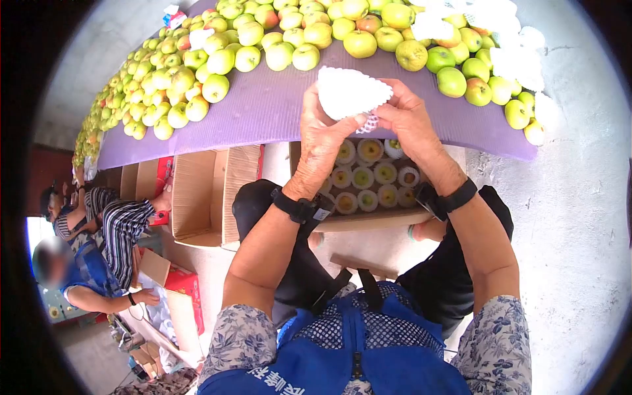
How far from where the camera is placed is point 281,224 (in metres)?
0.276

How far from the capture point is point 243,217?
1.039 feet

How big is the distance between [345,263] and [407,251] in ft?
0.797

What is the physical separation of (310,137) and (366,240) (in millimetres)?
559

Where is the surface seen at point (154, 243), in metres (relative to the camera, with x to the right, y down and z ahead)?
(-1.126, 0.245, 0.862)

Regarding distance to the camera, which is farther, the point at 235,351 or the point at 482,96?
the point at 482,96

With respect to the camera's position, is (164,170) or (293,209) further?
(164,170)

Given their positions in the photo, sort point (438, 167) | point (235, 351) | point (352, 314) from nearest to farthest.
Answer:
point (235, 351), point (438, 167), point (352, 314)

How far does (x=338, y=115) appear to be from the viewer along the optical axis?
25.0 centimetres

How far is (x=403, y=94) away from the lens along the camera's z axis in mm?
238

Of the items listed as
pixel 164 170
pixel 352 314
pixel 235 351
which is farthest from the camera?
pixel 164 170

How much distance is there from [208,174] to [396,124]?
0.849 m

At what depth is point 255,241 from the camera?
27.4 centimetres

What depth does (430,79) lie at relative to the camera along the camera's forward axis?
1.063 feet

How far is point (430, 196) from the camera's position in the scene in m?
0.279

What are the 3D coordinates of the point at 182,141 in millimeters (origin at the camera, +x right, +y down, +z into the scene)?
(-376, -155, 376)

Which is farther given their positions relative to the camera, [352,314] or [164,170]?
[164,170]

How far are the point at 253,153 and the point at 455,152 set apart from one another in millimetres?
793

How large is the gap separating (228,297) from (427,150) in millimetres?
354

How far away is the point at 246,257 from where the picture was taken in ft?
0.892

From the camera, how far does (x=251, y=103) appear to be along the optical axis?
36.0 centimetres

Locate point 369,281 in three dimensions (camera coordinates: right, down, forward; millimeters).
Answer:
(74, 170, 417)

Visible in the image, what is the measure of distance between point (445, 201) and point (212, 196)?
3.060 feet
